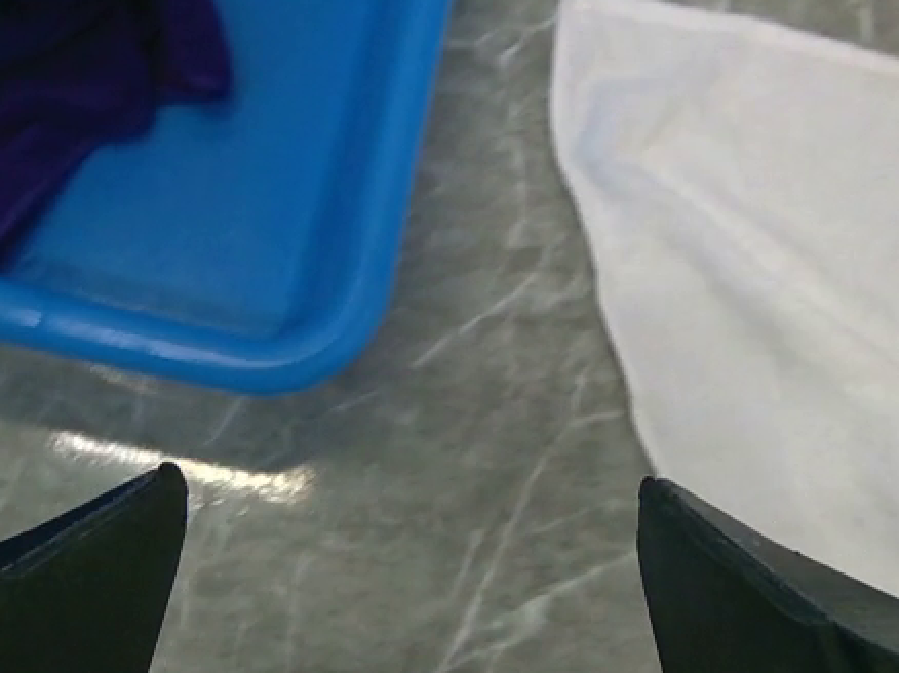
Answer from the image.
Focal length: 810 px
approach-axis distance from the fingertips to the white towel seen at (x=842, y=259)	27.4 centimeters
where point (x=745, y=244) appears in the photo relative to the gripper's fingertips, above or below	Above
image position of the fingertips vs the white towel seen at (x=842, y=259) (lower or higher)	Lower
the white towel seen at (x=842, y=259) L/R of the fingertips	Right
